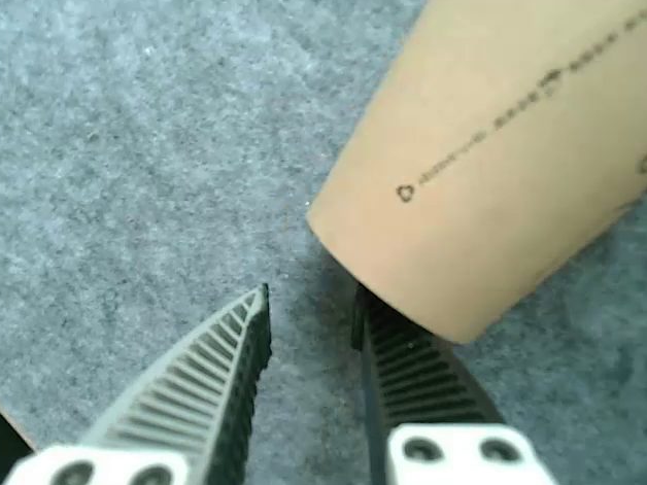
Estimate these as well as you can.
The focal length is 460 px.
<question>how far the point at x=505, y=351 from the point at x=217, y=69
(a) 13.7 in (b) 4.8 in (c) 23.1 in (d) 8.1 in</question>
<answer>(b)</answer>
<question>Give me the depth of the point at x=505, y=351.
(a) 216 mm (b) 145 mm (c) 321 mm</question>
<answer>(b)</answer>
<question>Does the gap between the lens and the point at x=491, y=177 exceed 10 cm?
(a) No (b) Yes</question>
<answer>(a)</answer>
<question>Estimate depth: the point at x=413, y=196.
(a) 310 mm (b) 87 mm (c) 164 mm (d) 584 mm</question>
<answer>(b)</answer>
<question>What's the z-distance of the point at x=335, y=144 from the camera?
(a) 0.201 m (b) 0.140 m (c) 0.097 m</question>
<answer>(b)</answer>
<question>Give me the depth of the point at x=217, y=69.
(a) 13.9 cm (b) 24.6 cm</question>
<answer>(a)</answer>
